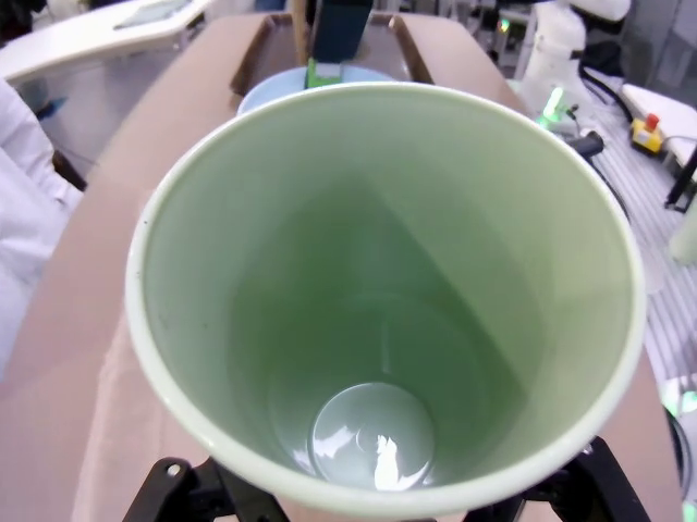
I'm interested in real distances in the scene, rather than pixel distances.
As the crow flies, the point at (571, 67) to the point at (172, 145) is eight hundred four millimetres.
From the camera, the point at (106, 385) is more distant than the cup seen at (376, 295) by ninety-nine millimetres.
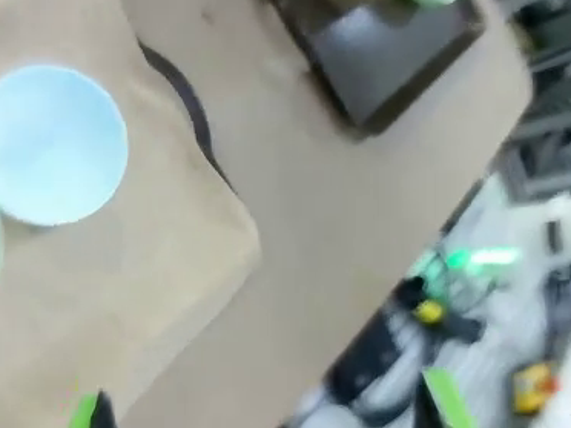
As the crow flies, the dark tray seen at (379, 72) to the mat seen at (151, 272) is three hundred eighty-five millimetres.
